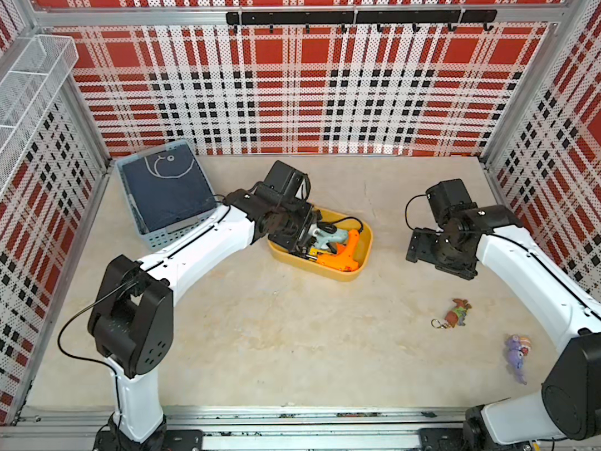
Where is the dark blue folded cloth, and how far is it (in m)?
(166, 187), 1.082 m
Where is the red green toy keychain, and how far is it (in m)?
(456, 317), 0.904 m
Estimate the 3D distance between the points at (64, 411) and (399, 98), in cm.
108.6
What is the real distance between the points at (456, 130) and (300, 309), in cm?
71.8
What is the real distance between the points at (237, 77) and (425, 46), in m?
0.480
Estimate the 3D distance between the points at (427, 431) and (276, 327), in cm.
35.2
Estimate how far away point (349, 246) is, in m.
0.971
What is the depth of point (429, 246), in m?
0.775
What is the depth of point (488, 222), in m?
0.588
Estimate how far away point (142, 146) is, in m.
1.255
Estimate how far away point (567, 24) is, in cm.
91.5
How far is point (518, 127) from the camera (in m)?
1.136
